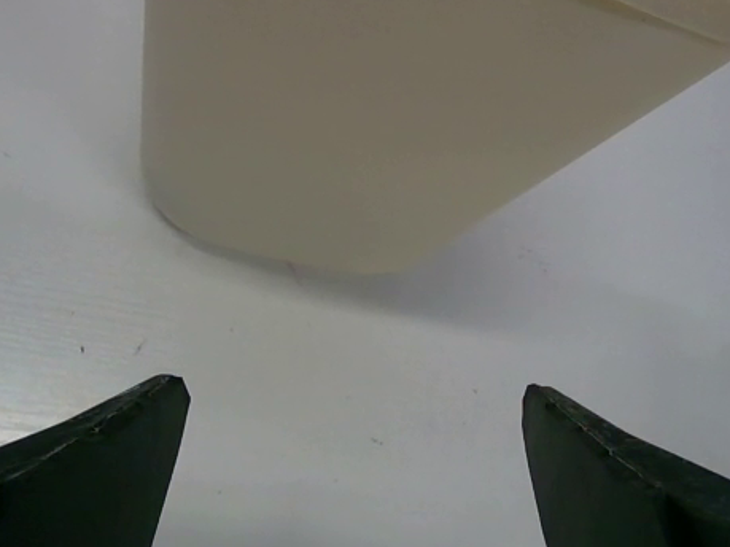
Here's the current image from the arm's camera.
### What advance is still needed to bring the fingertips level with the bin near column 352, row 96? Give it in m. Answer in JSON.
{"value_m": 0.112}

